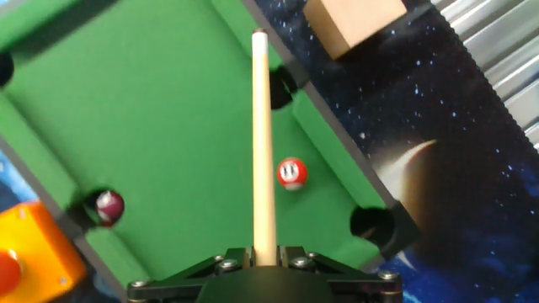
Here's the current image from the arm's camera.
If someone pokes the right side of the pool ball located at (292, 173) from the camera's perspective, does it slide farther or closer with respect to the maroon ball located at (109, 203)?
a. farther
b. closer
b.
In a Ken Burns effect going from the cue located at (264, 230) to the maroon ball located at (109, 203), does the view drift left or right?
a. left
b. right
a.
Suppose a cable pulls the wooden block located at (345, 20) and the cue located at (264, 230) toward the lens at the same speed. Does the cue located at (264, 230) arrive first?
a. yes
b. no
a.
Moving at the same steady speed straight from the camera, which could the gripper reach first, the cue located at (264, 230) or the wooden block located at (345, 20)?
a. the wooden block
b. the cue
b.
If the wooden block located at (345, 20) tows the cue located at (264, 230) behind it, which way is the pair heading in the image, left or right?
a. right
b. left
a.
